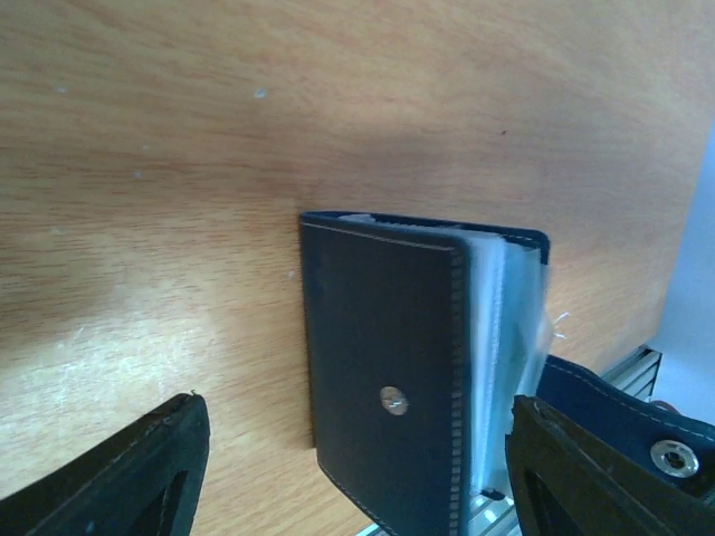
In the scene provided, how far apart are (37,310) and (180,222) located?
4.1cm

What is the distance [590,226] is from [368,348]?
27.9cm

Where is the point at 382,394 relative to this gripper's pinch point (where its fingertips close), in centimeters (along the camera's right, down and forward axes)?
(0.8, 0.7, 4.3)

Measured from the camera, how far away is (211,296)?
13.7 centimetres

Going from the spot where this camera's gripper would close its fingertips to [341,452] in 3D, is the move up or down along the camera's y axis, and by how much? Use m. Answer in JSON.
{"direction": "down", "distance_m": 0.038}

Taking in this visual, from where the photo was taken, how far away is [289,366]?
0.543 ft

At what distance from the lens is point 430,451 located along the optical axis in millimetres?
127

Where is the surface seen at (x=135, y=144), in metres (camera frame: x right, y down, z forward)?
(-0.057, -0.031, 0.113)

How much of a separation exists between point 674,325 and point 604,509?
72.3 centimetres

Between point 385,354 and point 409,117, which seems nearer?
point 385,354

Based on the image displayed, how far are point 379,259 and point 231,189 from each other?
0.050 m

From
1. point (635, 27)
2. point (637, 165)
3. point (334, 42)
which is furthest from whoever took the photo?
point (637, 165)

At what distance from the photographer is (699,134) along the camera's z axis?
0.513 meters

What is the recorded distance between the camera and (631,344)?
0.522 meters

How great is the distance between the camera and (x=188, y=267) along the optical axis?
130 mm

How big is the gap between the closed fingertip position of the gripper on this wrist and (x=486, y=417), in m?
0.047

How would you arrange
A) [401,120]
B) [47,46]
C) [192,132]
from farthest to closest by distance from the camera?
[401,120] → [192,132] → [47,46]

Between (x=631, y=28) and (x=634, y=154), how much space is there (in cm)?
10.7

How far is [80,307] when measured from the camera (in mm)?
113

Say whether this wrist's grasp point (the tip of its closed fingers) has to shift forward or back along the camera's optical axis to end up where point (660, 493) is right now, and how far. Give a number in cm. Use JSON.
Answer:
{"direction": "back", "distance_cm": 3.8}

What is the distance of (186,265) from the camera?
0.424ft

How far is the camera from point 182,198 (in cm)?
12.4

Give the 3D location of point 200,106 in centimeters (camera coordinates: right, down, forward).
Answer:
(-4.3, -4.4, 12.2)

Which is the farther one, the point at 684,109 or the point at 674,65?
the point at 684,109

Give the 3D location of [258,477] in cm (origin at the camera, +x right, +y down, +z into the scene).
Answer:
(-3.7, 8.2, 16.8)

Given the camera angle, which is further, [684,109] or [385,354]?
[684,109]
